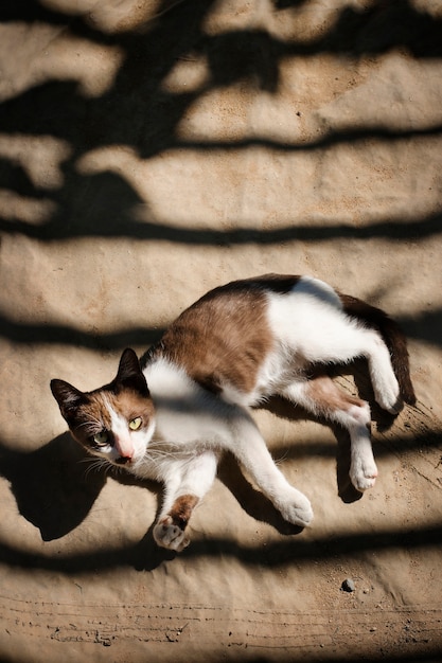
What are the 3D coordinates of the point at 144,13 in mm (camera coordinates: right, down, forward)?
(-478, -1996, 3512)

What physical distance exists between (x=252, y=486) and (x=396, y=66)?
2608 mm

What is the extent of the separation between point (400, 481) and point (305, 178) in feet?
5.74

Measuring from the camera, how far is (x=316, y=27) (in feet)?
11.5

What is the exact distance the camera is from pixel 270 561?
2.37 meters

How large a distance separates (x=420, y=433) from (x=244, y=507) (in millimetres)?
873

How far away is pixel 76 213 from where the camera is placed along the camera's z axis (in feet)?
10.2

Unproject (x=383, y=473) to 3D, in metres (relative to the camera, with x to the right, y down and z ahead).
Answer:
(0.72, 0.64, 2.50)

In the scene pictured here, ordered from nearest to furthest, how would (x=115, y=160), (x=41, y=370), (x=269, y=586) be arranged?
(x=269, y=586), (x=41, y=370), (x=115, y=160)

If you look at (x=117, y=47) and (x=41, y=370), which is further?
(x=117, y=47)

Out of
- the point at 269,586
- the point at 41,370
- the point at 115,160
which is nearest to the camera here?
the point at 269,586

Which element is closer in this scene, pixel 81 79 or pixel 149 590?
pixel 149 590

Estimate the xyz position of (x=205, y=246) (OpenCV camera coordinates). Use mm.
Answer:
(-88, -471, 3092)

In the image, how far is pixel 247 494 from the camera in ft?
8.34

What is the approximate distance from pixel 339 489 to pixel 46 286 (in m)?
1.78

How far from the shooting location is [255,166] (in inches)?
129

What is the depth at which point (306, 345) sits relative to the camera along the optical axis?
2662 millimetres

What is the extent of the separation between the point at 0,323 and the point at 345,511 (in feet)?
6.20

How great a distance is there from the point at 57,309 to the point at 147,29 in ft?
6.22

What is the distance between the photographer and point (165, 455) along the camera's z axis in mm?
2516

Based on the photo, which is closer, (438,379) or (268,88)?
(438,379)

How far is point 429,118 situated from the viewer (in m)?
3.23

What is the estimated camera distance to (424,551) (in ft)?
7.61
